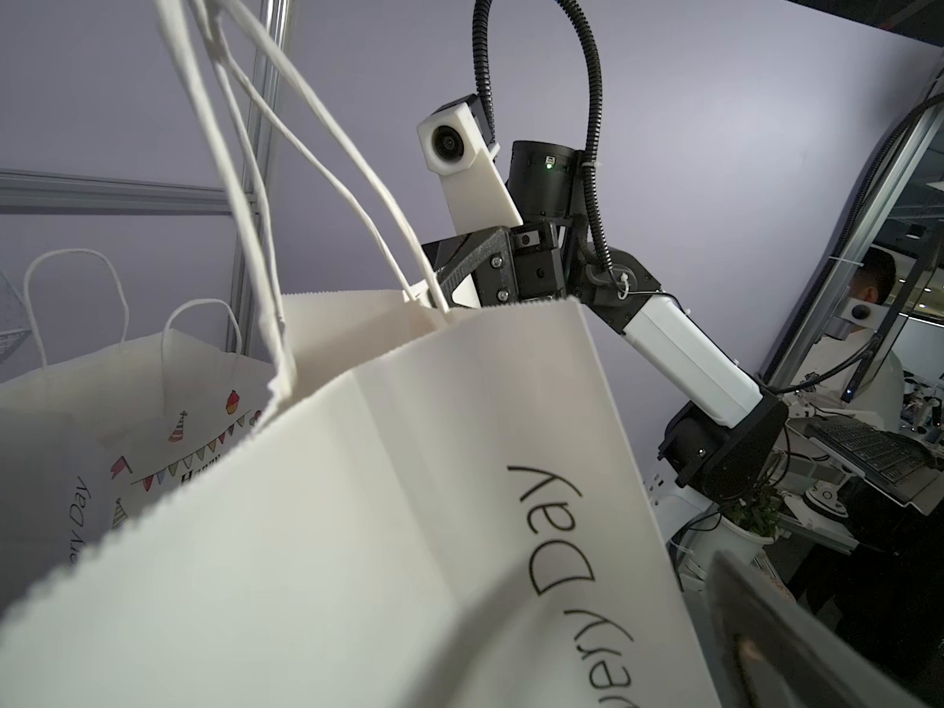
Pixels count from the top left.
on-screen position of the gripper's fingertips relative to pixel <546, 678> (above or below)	above
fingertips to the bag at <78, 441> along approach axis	0.20 m
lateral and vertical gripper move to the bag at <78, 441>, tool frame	left: 0.35 m / down: 0.12 m
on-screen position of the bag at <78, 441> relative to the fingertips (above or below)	above
